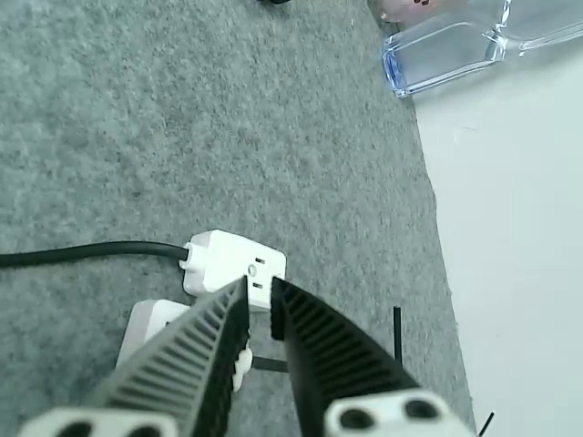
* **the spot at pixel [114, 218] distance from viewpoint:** 0.137 m
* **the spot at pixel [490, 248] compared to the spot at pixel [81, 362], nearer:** the spot at pixel [81, 362]
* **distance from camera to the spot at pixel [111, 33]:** 0.137 m
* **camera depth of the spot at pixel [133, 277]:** 0.142 m
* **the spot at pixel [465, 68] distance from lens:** 0.368 m
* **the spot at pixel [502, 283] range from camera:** 0.412 m
